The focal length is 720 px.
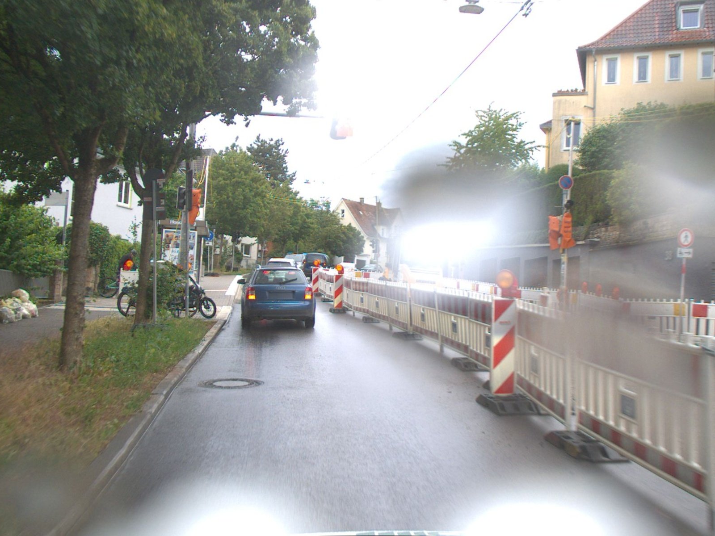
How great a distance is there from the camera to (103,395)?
7.44 meters

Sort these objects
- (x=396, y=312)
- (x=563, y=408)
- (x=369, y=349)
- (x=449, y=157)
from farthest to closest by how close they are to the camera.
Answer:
(x=449, y=157) → (x=396, y=312) → (x=369, y=349) → (x=563, y=408)

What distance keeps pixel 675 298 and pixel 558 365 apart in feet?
43.4

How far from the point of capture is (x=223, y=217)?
4814 centimetres

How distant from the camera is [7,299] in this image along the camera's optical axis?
16.5m

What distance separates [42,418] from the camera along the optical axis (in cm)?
610

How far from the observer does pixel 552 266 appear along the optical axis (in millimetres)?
25891

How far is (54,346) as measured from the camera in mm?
10513

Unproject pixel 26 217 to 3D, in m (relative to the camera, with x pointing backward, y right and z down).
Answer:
(-17.63, -8.00, -1.16)

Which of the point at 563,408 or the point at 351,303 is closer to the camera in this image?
the point at 563,408

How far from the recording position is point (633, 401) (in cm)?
538

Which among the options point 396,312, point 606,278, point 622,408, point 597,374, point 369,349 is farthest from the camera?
point 606,278

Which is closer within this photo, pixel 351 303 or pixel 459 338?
pixel 459 338

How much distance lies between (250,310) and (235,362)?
5.03 metres

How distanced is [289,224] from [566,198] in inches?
1893

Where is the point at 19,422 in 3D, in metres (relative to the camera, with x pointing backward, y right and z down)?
(-5.92, -2.74, 1.19)

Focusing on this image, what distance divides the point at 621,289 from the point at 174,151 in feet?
38.4

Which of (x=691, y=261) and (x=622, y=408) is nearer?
(x=622, y=408)

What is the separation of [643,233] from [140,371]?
640 inches

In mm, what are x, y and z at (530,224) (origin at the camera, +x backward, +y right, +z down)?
(-29023, 6997, -1655)

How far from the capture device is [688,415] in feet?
15.2

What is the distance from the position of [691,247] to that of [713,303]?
1344mm

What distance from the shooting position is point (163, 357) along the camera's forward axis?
381 inches
